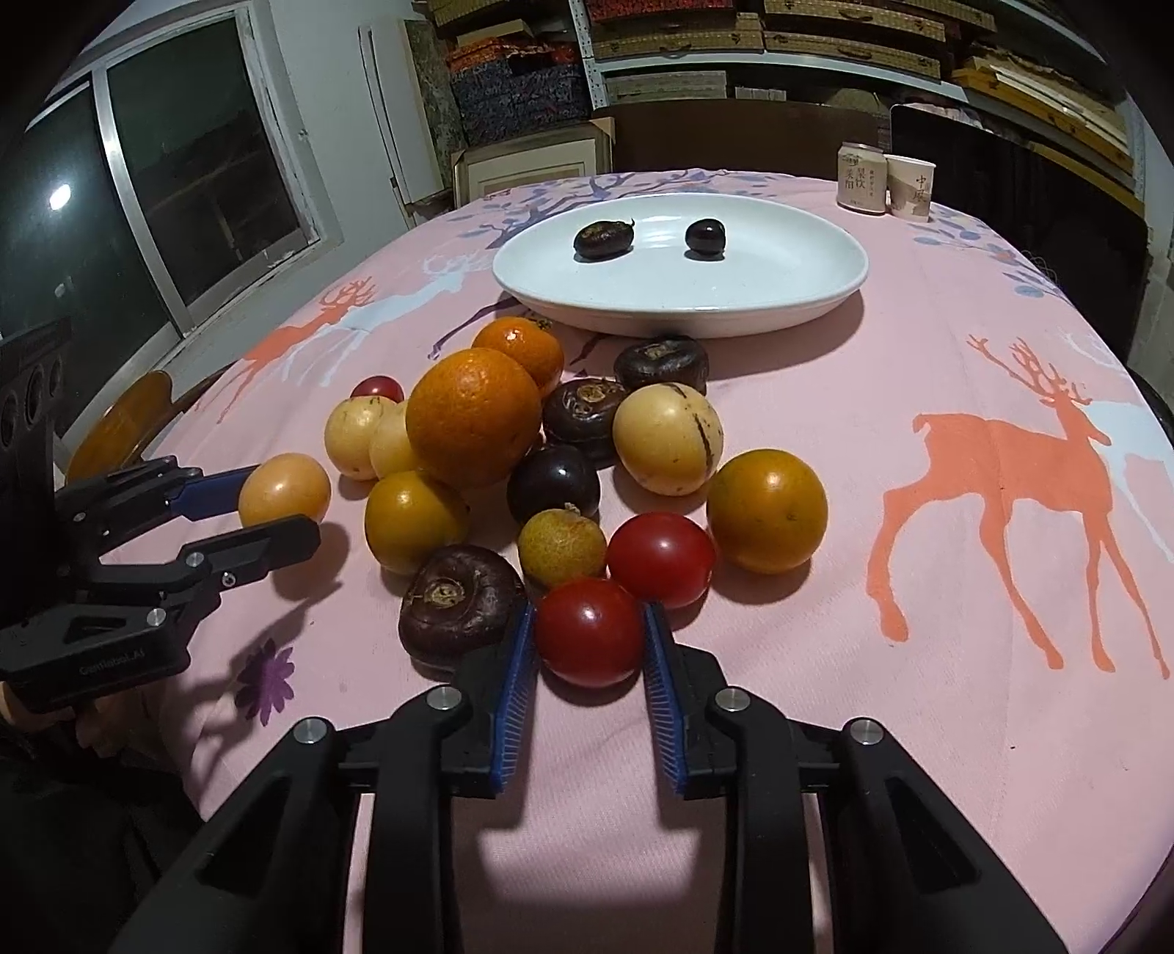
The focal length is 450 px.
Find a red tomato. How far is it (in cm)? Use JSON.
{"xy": [589, 632], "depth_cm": 10.9}
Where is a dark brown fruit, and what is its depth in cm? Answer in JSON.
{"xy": [461, 602], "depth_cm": 12.6}
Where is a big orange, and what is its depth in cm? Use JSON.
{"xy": [474, 417], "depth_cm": 13.1}
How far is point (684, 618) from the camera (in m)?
0.131
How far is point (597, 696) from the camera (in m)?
0.119
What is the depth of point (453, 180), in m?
1.366
